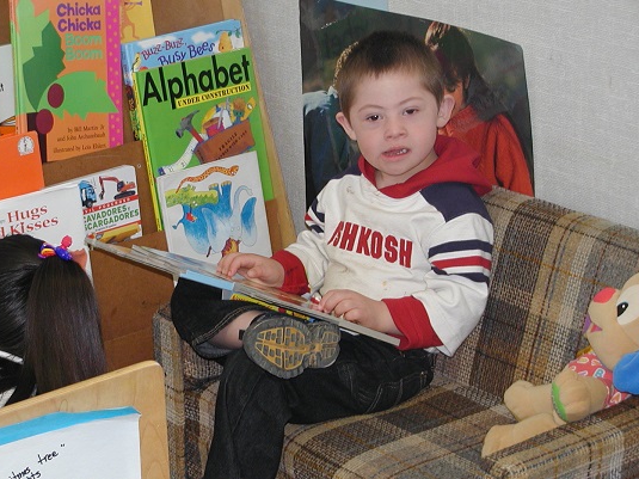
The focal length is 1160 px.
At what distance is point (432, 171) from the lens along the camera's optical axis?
95.1 inches

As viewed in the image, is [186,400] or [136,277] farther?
[136,277]

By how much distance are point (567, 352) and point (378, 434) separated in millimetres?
405

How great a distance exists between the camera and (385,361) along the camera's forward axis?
239 centimetres

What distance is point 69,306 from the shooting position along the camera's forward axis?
1.96 metres

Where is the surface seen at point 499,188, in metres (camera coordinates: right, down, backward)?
(0.39, -0.11, -2.52)

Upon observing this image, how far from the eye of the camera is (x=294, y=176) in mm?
3314

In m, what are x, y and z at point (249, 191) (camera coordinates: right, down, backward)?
(-0.19, -0.13, -3.18)

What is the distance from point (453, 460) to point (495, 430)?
0.35ft

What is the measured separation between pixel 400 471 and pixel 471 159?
2.31 ft

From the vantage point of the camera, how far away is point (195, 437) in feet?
8.43

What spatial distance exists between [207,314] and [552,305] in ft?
2.32

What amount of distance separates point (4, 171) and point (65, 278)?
797 mm

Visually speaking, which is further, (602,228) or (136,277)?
(136,277)

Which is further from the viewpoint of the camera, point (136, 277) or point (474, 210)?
point (136, 277)

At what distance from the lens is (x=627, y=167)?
2.38 m

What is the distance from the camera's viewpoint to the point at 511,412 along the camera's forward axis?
2262 millimetres

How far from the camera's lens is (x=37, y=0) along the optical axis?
2742 millimetres

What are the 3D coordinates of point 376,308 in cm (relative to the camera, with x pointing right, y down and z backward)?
(11, 14, -233)

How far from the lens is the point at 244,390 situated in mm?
2283

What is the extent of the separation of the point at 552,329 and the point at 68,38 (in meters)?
1.36
